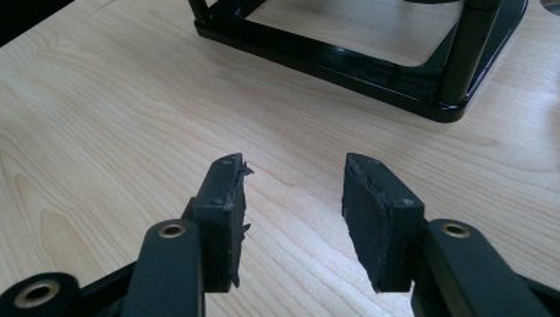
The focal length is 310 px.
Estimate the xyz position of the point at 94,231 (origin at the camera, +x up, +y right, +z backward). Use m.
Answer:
(-0.051, -0.131, -0.215)

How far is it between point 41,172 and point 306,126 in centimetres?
22.9

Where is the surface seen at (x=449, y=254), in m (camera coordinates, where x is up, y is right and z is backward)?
(-0.019, 0.033, -0.063)

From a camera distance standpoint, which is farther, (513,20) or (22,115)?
(22,115)

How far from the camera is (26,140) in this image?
28.9 cm

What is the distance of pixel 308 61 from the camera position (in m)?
0.259

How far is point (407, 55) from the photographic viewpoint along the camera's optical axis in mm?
256

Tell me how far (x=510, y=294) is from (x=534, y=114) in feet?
0.660

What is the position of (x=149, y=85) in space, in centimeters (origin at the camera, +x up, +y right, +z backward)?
(7.1, -12.7, -30.0)

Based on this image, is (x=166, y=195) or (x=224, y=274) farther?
(x=166, y=195)

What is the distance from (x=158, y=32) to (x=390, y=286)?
1.205ft

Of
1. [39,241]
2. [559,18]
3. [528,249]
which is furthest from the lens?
[559,18]

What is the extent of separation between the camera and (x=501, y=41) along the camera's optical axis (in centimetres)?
22.9

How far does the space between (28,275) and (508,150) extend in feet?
1.052

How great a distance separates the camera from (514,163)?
7.39 inches

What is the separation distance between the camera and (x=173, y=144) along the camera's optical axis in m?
0.248

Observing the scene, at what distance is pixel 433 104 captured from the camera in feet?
0.684

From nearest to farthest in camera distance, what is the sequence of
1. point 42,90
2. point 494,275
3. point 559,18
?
point 494,275
point 559,18
point 42,90

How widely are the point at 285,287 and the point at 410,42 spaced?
0.219 meters

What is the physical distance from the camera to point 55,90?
12.91 inches

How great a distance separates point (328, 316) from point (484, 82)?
19.2 cm

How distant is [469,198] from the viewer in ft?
0.593
